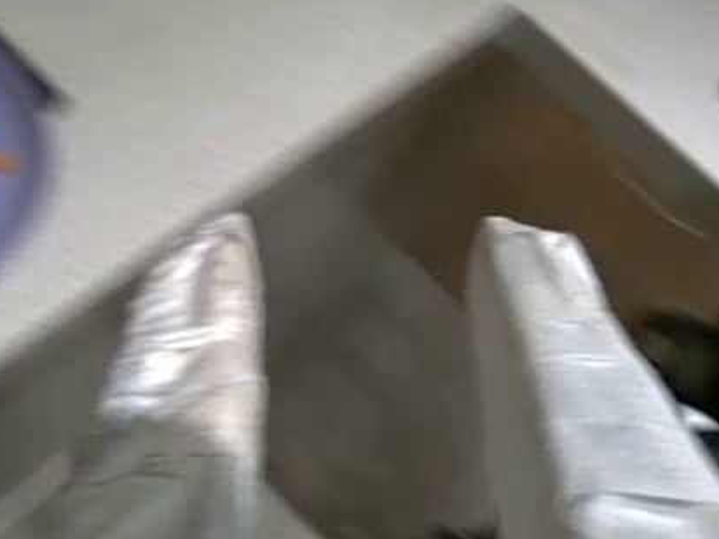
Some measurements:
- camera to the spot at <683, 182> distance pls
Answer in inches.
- 33.3in
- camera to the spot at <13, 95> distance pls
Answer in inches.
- 23.4in
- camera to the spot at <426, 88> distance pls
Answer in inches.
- 31.7in
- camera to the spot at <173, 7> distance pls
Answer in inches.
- 28.1in
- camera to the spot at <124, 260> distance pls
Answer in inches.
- 22.9in
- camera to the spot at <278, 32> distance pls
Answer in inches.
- 29.2in
